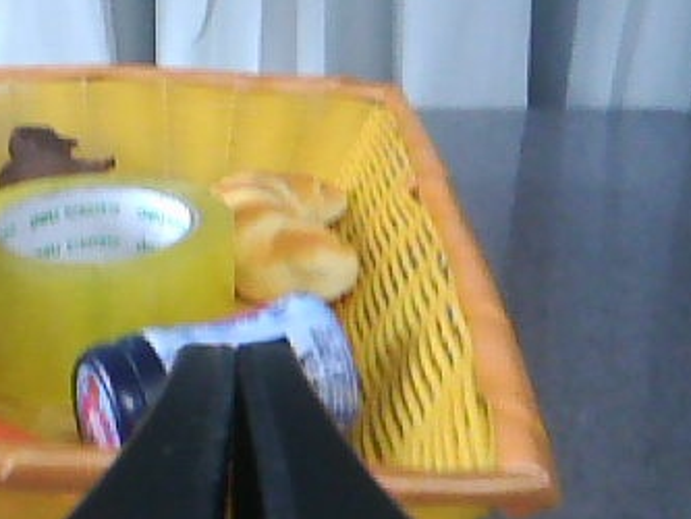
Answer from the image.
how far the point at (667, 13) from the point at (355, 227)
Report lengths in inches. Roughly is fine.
15 in
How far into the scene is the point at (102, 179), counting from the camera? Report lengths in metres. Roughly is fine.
0.44 m
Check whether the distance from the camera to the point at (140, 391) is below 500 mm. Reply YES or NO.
YES
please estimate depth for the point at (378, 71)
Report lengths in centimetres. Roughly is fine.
78 cm
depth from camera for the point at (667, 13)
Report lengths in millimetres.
759 mm
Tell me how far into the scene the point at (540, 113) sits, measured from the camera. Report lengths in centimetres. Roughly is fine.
77 cm
